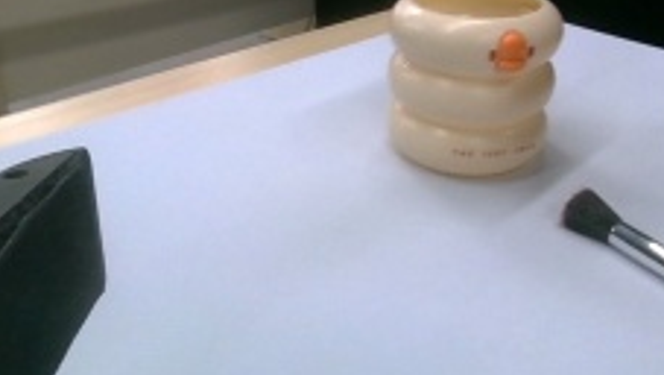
The z-distance from the camera to the spot at (554,136) is forty-three centimetres.
Measured from the camera, the spot at (7,306) is seven centimetres away.
From where the picture was taken, the spot at (255,130) is about forty-five centimetres away.
The distance between the camera and the spot at (1,1) comes out to one hundred thirty-eight centimetres.
The estimated depth of the spot at (507,98) from the camera is thirty-five centimetres.
